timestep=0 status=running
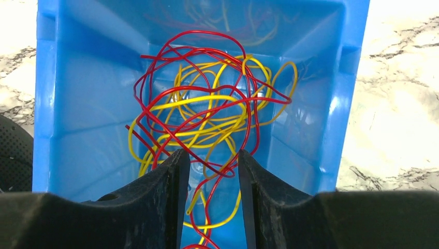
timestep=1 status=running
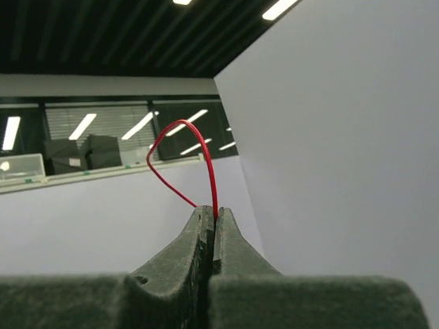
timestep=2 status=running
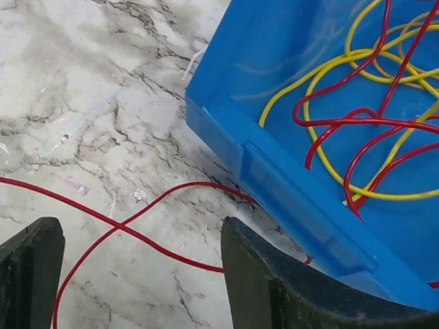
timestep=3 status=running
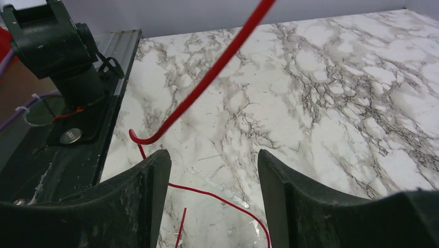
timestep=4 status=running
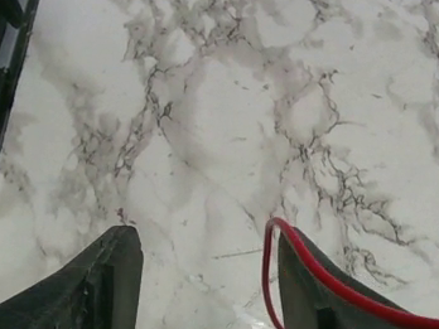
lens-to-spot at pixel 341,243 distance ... 0.287 m
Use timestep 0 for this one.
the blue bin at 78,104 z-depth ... 0.124 m
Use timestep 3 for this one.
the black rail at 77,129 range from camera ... 0.327 m
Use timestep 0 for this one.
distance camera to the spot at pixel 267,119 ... 0.212 m
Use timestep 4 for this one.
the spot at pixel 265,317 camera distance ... 0.258 m
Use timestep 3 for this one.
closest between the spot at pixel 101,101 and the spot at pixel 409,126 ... The spot at pixel 409,126
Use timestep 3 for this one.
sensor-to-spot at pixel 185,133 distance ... 0.319 m
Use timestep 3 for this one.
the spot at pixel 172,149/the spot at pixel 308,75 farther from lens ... The spot at pixel 308,75
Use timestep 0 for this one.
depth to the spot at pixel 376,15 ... 0.204 m
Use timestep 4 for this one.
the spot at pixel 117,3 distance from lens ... 0.442 m
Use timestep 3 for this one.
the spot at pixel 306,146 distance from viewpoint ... 0.289 m
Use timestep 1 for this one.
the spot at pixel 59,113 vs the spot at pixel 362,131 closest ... The spot at pixel 362,131
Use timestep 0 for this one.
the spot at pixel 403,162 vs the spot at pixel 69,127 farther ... The spot at pixel 403,162
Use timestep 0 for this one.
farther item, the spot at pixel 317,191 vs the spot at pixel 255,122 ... The spot at pixel 255,122
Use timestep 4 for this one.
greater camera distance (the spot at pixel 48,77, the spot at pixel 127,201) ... The spot at pixel 48,77
